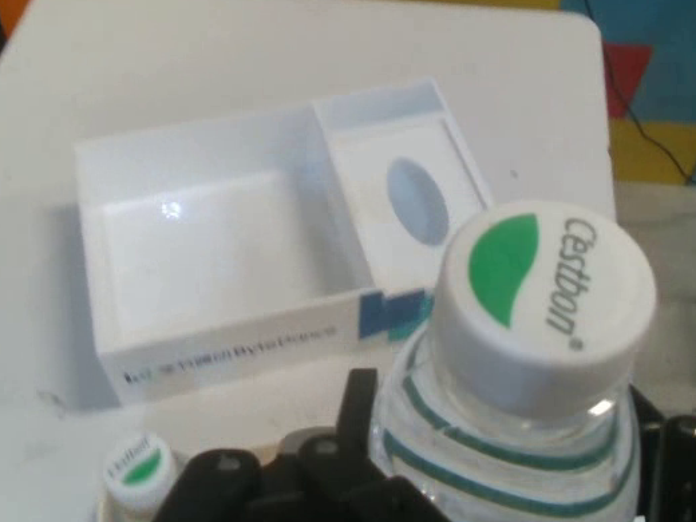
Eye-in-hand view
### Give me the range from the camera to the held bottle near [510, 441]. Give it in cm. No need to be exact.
Approx. 14 cm.

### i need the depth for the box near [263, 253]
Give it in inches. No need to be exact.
Approx. 26 in.

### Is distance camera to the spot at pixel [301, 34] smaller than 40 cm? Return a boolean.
False

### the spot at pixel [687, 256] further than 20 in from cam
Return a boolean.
True

